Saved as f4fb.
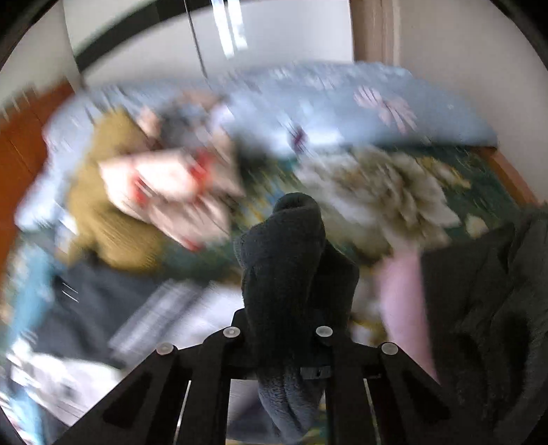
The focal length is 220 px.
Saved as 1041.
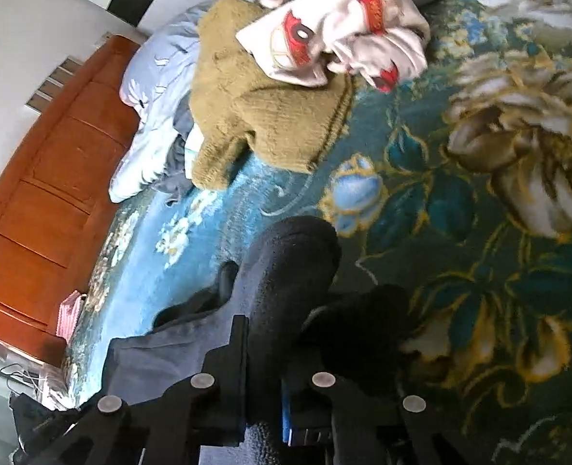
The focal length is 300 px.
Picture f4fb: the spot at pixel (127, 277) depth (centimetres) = 24.8
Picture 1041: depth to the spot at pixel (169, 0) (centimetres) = 124.1
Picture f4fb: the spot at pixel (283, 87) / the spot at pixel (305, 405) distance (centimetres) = 60.8
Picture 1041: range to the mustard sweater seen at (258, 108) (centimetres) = 33.0
